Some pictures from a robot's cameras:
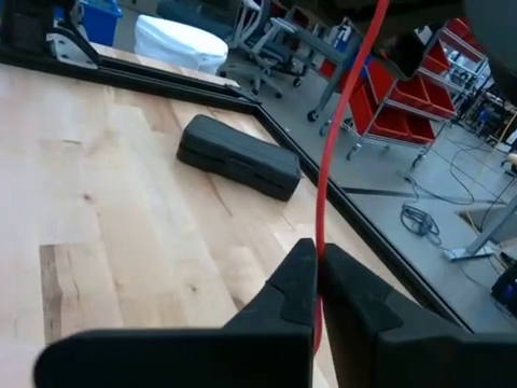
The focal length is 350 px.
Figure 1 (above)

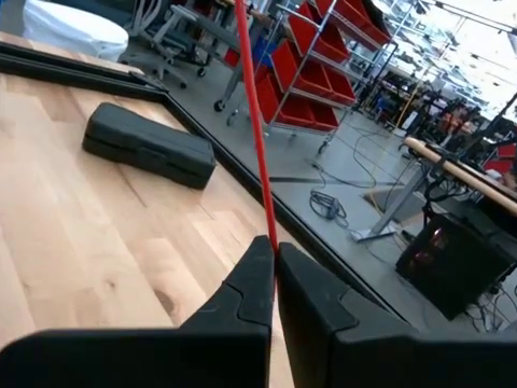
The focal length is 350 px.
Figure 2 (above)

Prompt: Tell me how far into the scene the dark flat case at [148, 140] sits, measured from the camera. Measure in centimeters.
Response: That's 40.7 centimeters.

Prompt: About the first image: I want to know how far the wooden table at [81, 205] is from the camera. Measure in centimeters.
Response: It's about 32.0 centimeters away.

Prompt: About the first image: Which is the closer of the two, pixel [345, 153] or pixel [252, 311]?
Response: Pixel [252, 311], by the look of it.

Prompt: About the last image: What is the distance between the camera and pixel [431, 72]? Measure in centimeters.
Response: Maybe 455.8 centimeters.

